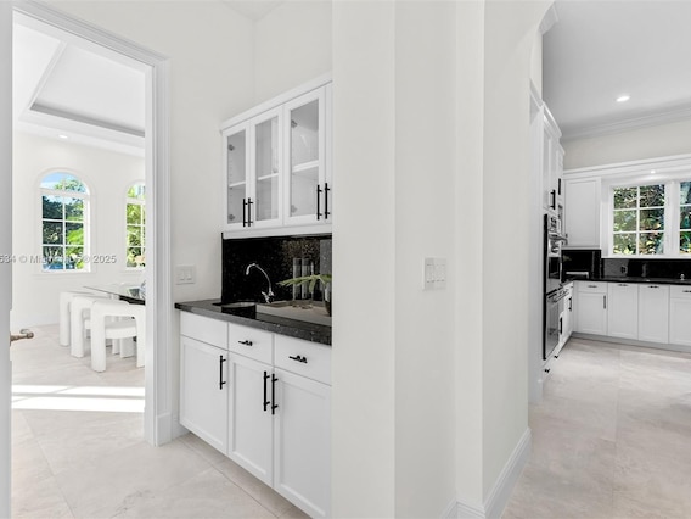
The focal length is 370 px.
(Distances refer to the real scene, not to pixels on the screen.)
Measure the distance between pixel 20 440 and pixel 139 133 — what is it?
16.0ft

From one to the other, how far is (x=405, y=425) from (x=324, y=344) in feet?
1.36

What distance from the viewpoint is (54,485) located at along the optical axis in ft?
6.27

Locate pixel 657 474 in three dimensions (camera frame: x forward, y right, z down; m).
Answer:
(1.99, 1.69, 1.16)

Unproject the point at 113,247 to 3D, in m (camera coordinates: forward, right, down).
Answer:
(6.89, -4.27, -0.21)

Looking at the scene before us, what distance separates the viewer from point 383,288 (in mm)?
1153

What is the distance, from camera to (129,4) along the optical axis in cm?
216

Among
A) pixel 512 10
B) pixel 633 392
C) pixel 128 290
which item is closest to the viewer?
pixel 512 10

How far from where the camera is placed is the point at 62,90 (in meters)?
4.41

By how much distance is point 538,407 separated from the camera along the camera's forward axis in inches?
113

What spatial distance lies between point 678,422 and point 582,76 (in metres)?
3.37

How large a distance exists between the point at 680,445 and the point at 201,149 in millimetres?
3608

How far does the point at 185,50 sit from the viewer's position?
95.0 inches

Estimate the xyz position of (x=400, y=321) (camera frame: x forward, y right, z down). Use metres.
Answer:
(1.16, 0.17, 0.19)

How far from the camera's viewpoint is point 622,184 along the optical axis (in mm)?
5250

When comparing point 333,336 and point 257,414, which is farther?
point 257,414

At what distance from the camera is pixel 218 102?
2611mm

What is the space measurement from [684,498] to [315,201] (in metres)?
2.38

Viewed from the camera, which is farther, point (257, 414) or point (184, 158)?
point (184, 158)

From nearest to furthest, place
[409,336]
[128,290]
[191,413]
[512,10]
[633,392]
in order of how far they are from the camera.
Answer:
1. [409,336]
2. [512,10]
3. [191,413]
4. [633,392]
5. [128,290]

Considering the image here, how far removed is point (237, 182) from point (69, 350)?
3.67 meters

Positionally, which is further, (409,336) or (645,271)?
(645,271)

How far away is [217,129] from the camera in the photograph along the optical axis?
103 inches
